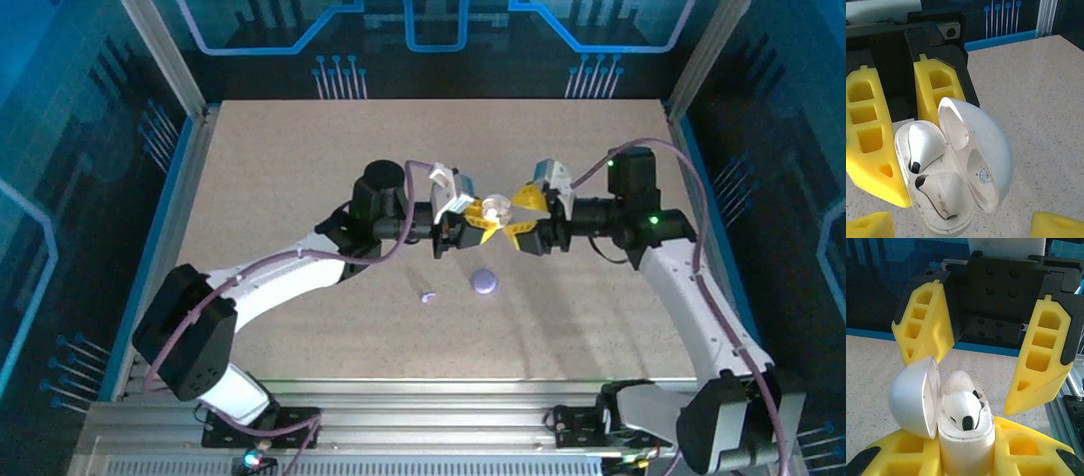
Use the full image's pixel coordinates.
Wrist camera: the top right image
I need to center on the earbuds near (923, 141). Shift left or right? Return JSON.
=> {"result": "left"}
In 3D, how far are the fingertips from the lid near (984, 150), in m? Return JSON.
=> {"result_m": 0.032}
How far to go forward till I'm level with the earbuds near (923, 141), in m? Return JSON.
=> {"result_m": 0.011}
